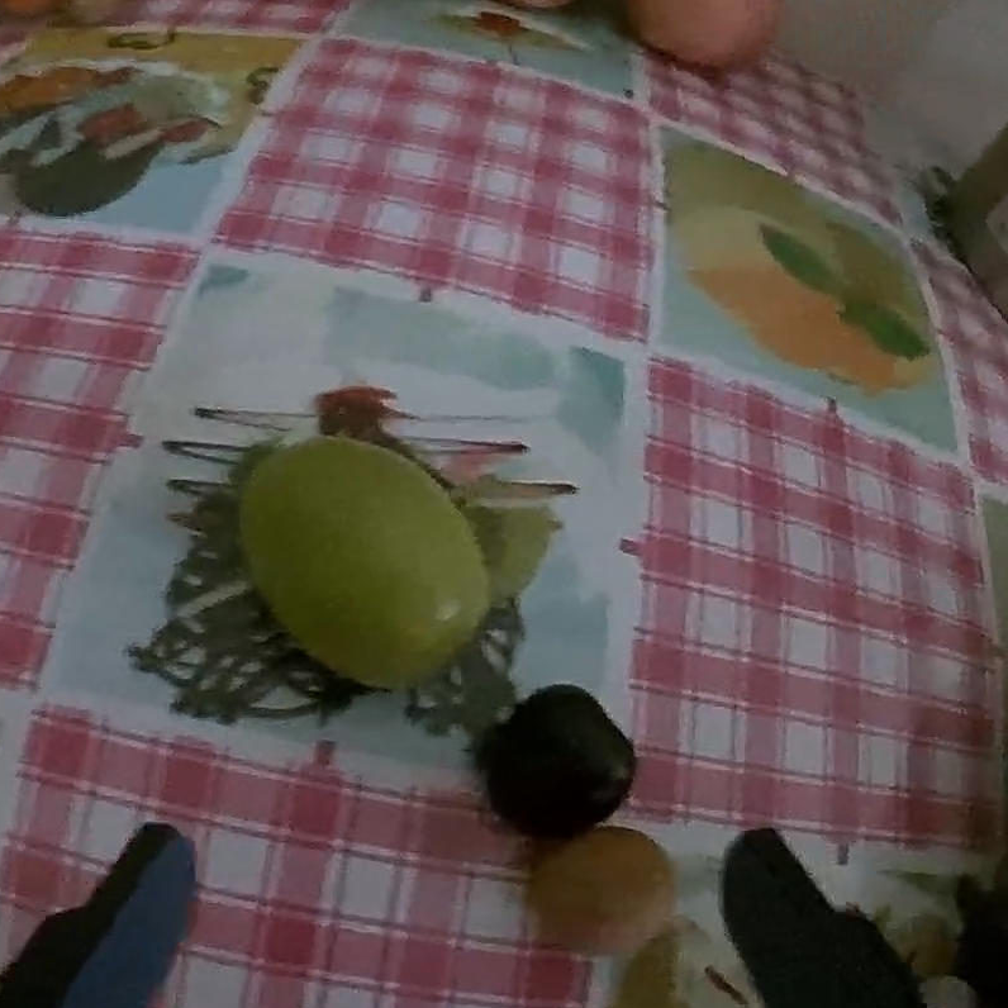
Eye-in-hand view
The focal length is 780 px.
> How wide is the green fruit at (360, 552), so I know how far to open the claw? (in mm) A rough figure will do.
49 mm
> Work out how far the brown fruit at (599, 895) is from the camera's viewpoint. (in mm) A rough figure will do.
129 mm
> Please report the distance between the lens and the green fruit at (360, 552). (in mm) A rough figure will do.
129 mm
